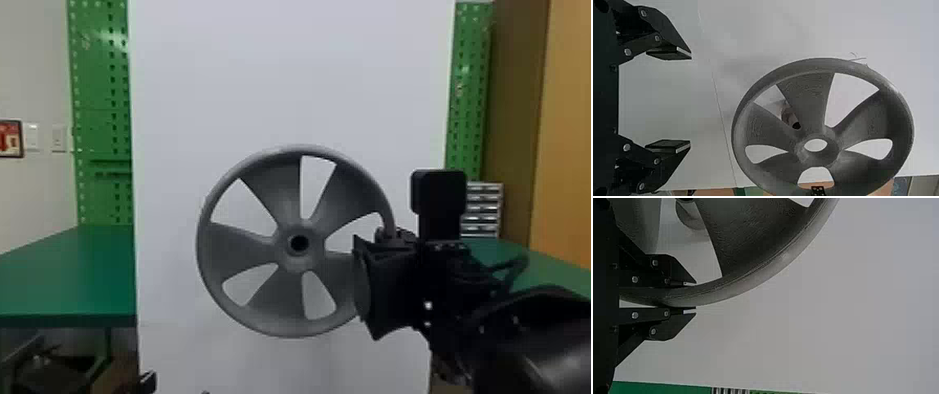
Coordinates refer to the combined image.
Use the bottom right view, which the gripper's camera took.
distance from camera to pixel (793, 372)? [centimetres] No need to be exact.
32 cm
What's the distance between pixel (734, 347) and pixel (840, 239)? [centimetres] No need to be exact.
28 cm
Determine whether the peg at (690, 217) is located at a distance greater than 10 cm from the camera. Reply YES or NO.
YES
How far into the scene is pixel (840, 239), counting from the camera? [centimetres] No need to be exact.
33 cm
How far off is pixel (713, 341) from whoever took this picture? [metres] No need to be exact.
0.32 m
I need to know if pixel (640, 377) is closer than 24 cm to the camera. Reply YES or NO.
NO
